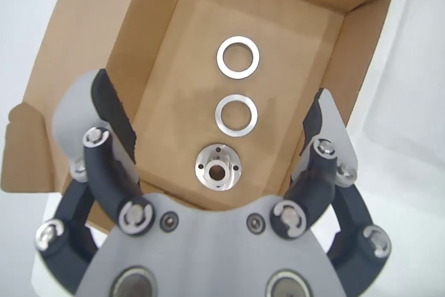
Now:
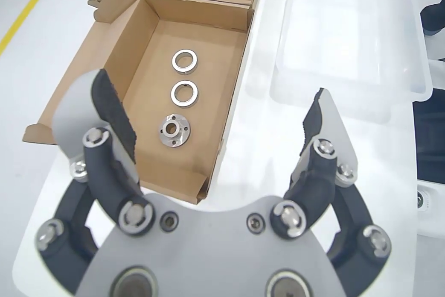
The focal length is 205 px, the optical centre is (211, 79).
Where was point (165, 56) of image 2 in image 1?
[203, 41]
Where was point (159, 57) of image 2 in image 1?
[193, 41]
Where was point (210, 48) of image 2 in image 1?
[281, 37]
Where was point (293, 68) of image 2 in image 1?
[407, 91]
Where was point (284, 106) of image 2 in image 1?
[381, 149]
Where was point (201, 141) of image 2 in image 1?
[256, 185]
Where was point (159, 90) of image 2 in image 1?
[194, 100]
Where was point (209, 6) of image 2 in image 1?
out of view
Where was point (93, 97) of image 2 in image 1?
on the gripper
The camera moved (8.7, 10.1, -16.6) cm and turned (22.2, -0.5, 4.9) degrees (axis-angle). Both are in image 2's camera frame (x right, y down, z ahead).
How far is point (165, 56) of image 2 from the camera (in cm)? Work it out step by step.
In image 1: (203, 41)
Lens distortion: small
Corrected for the turn = (203, 41) rotated by (-22.2, 0.5, -4.9) degrees = (205, 122)
Parallax in y = 122 - 56 = 66 px
Pixels from centre = 122 - 79 = 43 px
Depth = (focal length * move down - pixels from centre * move ahead) / parallax = (205 * 10.1 - 43 * (-16.6)) / 66 = (2070.5 - (-713.8)) / 66 = 2784.3 / 66 = 42.2 cm
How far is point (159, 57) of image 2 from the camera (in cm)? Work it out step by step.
In image 1: (193, 41)
Lens distortion: small
Corrected for the turn = (193, 41) rotated by (-22.2, 0.5, -4.9) degrees = (195, 123)
Parallax in y = 123 - 57 = 66 px
Pixels from centre = 123 - 79 = 44 px
Depth = (focal length * move down - pixels from centre * move ahead) / parallax = (205 * 10.1 - 44 * (-16.6)) / 66 = (2070.5 - (-730.4)) / 66 = 2800.9 / 66 = 42.4 cm
